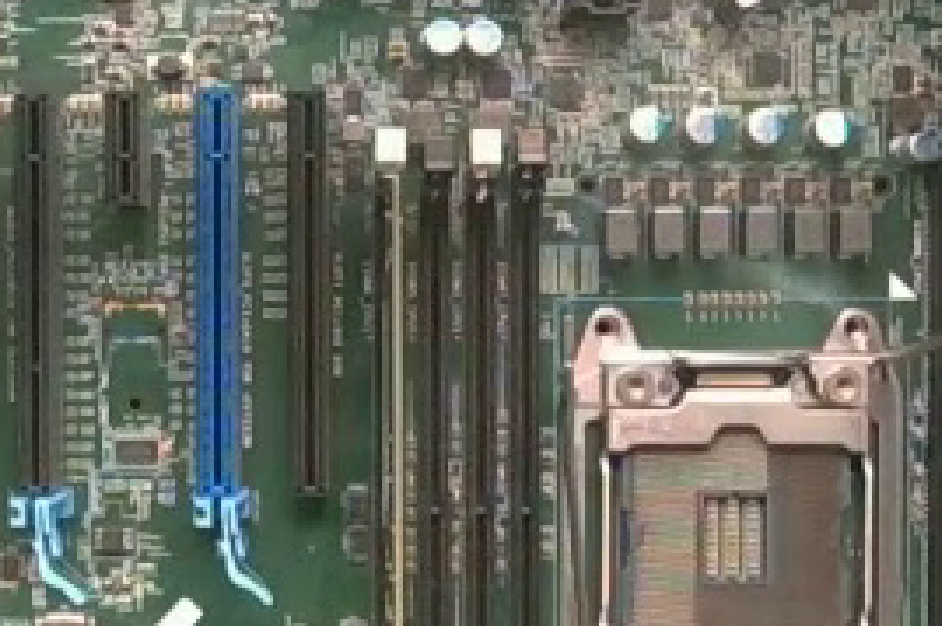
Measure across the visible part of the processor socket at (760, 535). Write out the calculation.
Physical size ≈ 7.6 cm
Endpoints: (565, 535), (901, 535)
Size in the image = 901 − 565 = 336 px
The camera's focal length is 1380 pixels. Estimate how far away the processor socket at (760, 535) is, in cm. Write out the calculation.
Distance from the camera = focal length × physical size ÷ size in the image = 1380 × 7.6 ÷ 336 = 31.2 cm
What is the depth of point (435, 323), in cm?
31.2
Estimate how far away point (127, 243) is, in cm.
31.5
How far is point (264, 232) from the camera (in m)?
0.314
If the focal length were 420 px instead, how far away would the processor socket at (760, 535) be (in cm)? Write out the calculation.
Distance from the camera = focal length × physical size ÷ size in the image = 420 × 7.6 ÷ 336 = 9.5 cm
